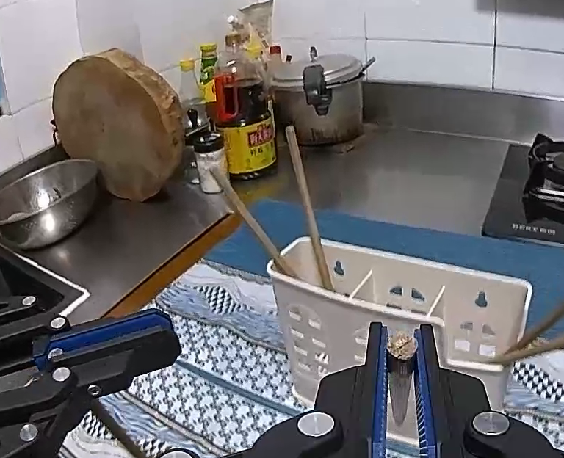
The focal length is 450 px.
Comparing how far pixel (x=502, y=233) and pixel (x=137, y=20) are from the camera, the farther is pixel (x=137, y=20).
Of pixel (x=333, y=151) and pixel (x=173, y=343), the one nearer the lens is pixel (x=173, y=343).
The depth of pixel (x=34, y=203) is 90.1 centimeters.
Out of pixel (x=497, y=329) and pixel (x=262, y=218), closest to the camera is pixel (x=497, y=329).
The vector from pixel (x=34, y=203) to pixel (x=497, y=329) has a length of 94.1 centimeters.
